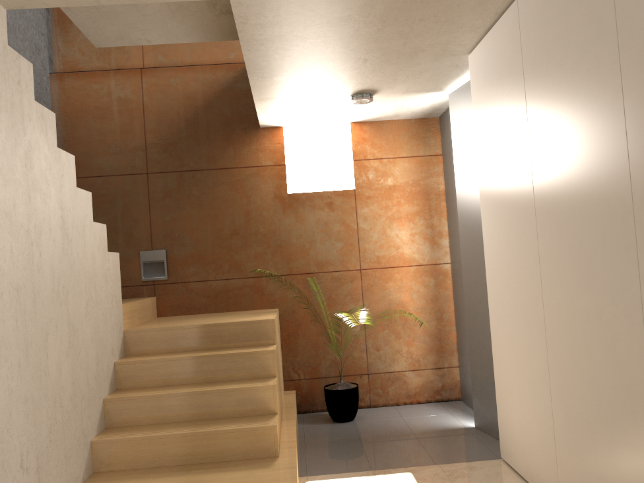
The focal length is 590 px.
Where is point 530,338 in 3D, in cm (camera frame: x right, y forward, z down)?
(106, 298, 49)

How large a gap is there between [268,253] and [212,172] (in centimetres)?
86

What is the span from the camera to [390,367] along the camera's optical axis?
5.14 m

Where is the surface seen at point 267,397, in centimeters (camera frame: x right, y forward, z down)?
(-34, 360, 96)

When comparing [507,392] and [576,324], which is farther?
[507,392]

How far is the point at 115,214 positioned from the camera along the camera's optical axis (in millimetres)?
5079

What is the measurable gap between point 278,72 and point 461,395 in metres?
3.20

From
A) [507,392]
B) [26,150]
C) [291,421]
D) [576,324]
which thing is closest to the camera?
[576,324]

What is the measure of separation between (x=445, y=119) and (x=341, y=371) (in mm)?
2324

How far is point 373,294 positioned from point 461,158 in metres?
1.50

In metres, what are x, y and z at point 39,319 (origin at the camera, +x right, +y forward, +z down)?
(-1.33, 2.74, 0.36)

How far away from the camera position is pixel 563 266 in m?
2.56

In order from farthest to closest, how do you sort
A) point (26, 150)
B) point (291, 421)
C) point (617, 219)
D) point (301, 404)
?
1. point (301, 404)
2. point (291, 421)
3. point (26, 150)
4. point (617, 219)

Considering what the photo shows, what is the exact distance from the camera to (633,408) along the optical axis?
82.4 inches

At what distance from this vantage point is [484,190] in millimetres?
3512

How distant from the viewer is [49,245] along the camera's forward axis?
2.92 meters

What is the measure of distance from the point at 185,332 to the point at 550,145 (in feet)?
8.81

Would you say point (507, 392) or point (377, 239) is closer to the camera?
point (507, 392)

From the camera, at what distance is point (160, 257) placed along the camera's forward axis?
199 inches

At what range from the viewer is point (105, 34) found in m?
3.69

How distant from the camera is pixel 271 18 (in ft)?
9.59

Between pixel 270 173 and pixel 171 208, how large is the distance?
0.92 metres
